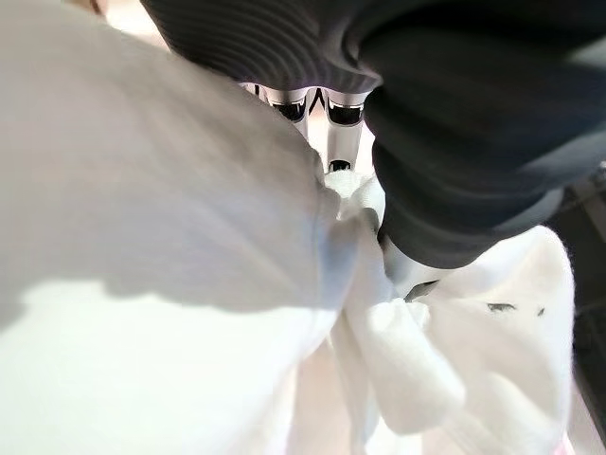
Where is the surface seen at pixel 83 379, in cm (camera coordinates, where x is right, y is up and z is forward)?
(-6.2, -3.6, 7.8)

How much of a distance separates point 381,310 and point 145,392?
6.8cm

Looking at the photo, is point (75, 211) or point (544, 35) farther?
point (75, 211)

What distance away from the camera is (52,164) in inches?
3.83

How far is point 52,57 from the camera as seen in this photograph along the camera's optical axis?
100 mm

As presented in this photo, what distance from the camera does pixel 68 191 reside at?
3.77 inches

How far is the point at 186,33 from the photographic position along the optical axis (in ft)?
0.235

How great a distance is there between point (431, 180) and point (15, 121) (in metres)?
0.132

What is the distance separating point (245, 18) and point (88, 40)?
3.07 inches

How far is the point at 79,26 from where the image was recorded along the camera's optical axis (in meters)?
0.099

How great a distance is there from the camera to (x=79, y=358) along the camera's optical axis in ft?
0.261

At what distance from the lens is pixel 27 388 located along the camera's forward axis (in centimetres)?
7.5

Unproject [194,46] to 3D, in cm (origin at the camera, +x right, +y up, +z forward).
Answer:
(-3.1, 5.2, 7.7)

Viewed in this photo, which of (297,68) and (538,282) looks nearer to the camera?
(297,68)

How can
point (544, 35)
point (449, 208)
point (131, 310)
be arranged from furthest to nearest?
point (131, 310), point (449, 208), point (544, 35)

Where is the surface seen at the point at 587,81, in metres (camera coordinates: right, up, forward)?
(0.035, 0.021, 0.038)

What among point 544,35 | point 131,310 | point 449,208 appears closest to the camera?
point 544,35

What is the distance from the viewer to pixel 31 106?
98 millimetres

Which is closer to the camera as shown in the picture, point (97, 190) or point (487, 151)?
point (487, 151)

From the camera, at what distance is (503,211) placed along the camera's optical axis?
2.42 inches
